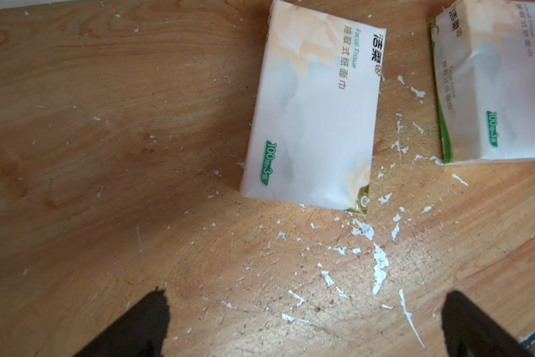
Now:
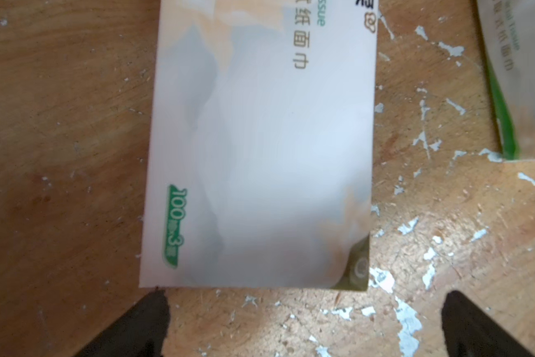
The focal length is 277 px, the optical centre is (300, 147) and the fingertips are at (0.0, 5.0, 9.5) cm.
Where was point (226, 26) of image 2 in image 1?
[305, 60]
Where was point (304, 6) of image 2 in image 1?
[346, 57]
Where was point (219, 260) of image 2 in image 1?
[290, 185]
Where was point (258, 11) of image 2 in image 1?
[322, 55]
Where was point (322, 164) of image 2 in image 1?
[347, 141]
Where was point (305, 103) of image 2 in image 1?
[342, 107]
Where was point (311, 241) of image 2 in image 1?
[340, 181]
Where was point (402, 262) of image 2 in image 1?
[379, 221]
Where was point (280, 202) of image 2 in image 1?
[325, 158]
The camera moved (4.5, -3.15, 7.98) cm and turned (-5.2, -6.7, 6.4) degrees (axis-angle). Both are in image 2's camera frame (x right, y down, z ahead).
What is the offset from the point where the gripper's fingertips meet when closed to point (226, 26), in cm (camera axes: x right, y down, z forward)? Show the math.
In image 1: (305, 60)
Lens distortion: small
With the camera's turn undone = (305, 60) rotated by (5.2, 6.7, -6.4) degrees = (327, 29)
Shift in x = 327 - 226 = 101 px
Pixels from centre = 327 - 300 = 27 px
Depth = (focal length · move right - pixels from centre · move ahead) / shift = (277 · 4.5 - 27 · 7.98) / 101 = (1246.5 - 215.46) / 101 = 1031.04 / 101 = 10.2 cm
Right of the camera ≈ -2.7 cm
Down from the camera ≈ -4.2 cm
Offset = (right, down, depth) - fingertips = (-2.7, -4.2, 10.2) - (0.0, 5.0, 9.5) = (-2.7, -9.2, 0.7) cm
Between the fingers? no
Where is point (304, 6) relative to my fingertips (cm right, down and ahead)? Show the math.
In image 1: (346, 57)
Lens distortion: small
With the camera's turn undone = (346, 57) rotated by (5.2, 6.7, -6.4) degrees = (370, 19)
Shift in x = 370 - 304 = 66 px
Pixels from centre = 370 - 300 = 70 px
Depth = (focal length · move right - pixels from centre · move ahead) / shift = (277 · 4.5 - 70 · 7.98) / 66 = (1246.5 - 558.6) / 66 = 687.9 / 66 = 10.4 cm
Right of the camera ≈ 0.2 cm
Down from the camera ≈ -5.0 cm
Offset = (right, down, depth) - fingertips = (0.2, -5.0, 10.4) - (0.0, 5.0, 9.5) = (0.2, -10.0, 0.9) cm
Between the fingers? no
